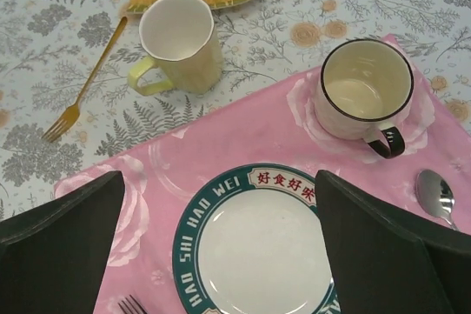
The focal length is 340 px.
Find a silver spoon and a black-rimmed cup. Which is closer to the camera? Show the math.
Silver spoon: at (436, 197), depth: about 36.5 cm
Black-rimmed cup: at (366, 88), depth: about 40.6 cm
Comparison: 36.5 < 40.6
Closer: silver spoon
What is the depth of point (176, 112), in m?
0.455
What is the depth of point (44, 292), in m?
0.084
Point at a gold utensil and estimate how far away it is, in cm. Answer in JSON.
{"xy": [85, 83], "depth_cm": 48.2}
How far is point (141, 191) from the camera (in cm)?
42.2
